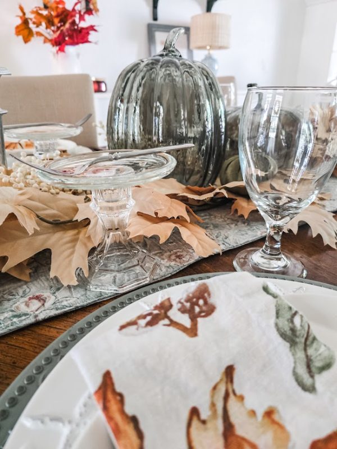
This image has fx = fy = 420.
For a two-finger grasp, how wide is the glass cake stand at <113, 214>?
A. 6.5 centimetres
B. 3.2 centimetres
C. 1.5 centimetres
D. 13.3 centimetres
D
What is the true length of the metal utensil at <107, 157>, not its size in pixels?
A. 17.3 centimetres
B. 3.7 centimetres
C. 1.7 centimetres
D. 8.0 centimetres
A
